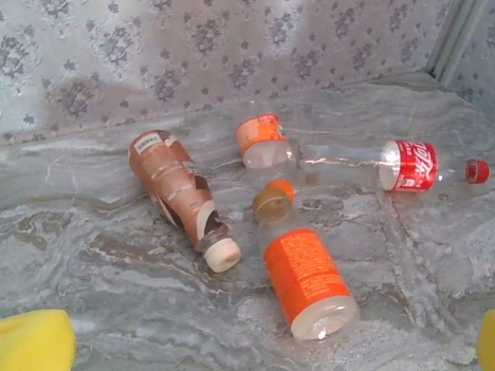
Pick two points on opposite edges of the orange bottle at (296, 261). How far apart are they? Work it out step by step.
Actual span ~ 5.3 cm
Opposite edges: (270, 276), (324, 247)
Span in the image = sqrt((324 - 270)**2 + (276 - 247)**2) = 61 px
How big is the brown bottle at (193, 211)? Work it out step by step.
Actual span ~ 16.8 cm
Opposite edges: (141, 134), (231, 267)
Span in the image = sqrt((231 - 141)**2 + (267 - 134)**2) = 161 px
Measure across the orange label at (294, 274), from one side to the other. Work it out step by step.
Actual span ~ 5.5 cm
Opposite edges: (273, 285), (330, 258)
Span in the image = sqrt((330 - 273)**2 + (285 - 258)**2) = 63 px
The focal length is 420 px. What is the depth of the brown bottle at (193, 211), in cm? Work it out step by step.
Depth = focal length * actual span / span in the image = 420 * 16.8 / 161 = 43.8 cm
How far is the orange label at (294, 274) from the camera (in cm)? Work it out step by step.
Depth = focal length * actual span / span in the image = 420 * 5.5 / 63 = 36.7 cm
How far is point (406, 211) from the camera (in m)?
0.495
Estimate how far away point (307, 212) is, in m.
0.474
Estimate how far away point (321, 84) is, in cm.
71.3
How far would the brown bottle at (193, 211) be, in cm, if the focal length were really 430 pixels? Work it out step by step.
Depth = focal length * actual span / span in the image = 430 * 16.8 / 161 = 44.9 cm
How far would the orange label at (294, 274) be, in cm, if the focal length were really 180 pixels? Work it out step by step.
Depth = focal length * actual span / span in the image = 180 * 5.5 / 63 = 15.7 cm
